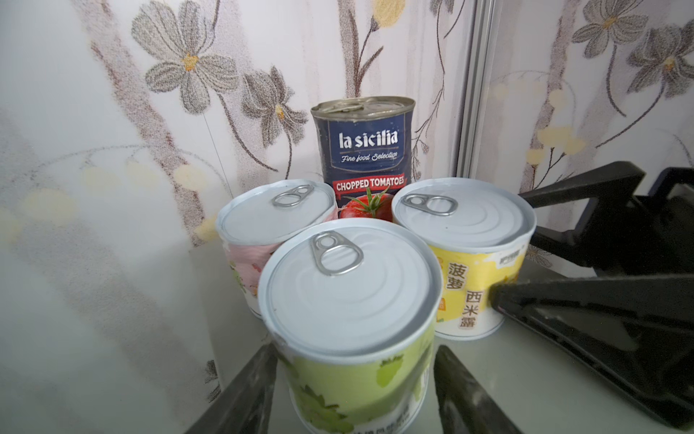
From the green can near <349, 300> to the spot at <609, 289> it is 10 centimeters.
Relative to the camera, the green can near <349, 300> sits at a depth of 9 centimeters.
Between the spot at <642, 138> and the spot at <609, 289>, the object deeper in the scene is the spot at <642, 138>.
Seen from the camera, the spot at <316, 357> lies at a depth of 7 centimeters.
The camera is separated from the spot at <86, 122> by 23 centimeters.
